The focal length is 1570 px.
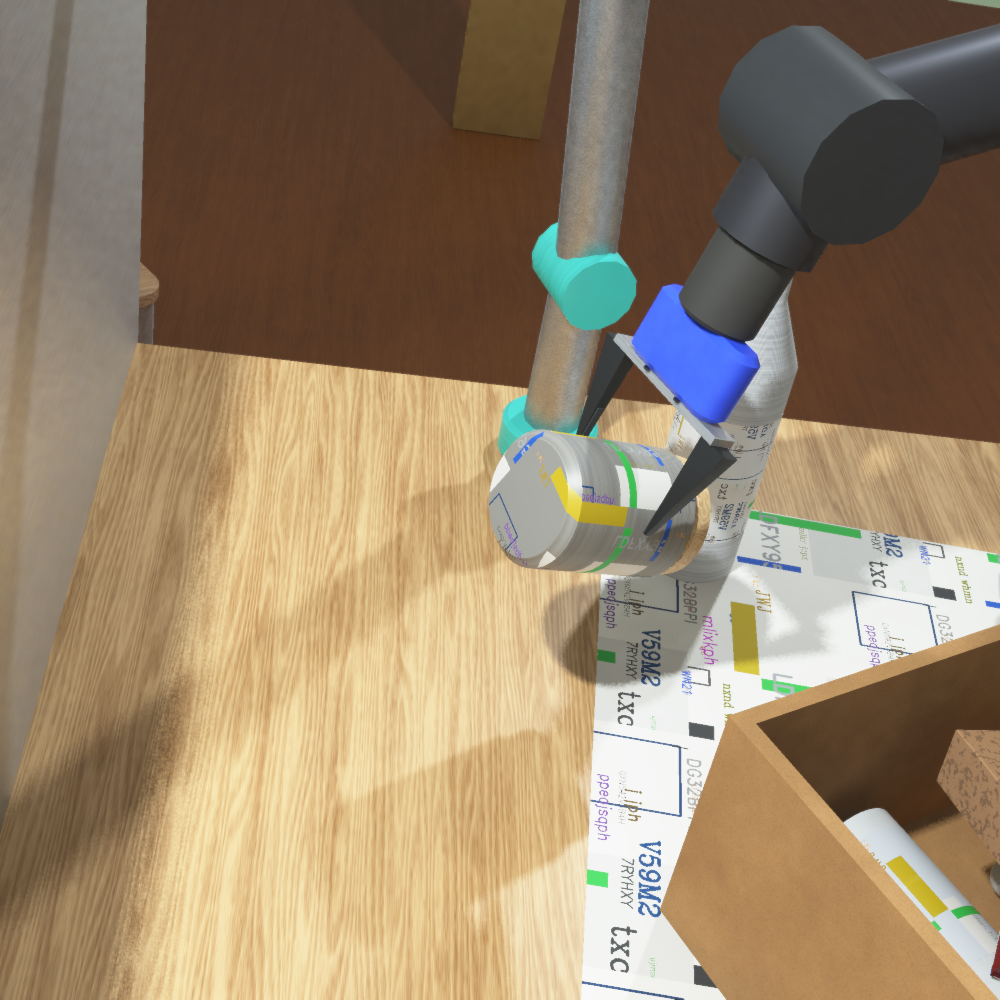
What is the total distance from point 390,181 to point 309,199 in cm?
22.7

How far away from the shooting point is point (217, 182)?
11.455 feet

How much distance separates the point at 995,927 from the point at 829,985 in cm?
21.2

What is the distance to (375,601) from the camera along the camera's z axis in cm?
113.8

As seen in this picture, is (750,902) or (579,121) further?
(579,121)

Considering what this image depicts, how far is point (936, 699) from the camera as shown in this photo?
95.2 cm

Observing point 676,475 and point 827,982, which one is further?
point 676,475

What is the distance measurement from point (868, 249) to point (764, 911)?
10.159 feet

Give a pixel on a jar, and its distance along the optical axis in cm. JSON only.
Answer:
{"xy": [592, 506], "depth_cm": 93.7}

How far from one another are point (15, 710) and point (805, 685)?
21.72 inches

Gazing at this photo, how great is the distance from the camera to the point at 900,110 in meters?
0.831

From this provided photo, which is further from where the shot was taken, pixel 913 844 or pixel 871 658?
pixel 871 658

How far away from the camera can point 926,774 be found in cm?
101.2

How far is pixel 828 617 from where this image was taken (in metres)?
1.208

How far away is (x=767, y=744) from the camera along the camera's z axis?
0.843 metres

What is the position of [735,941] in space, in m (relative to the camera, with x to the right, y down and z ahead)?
(0.134, 0.252, 0.894)

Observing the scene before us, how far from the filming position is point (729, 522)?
1.182m

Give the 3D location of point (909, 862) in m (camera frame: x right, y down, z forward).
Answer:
(0.243, 0.215, 0.931)
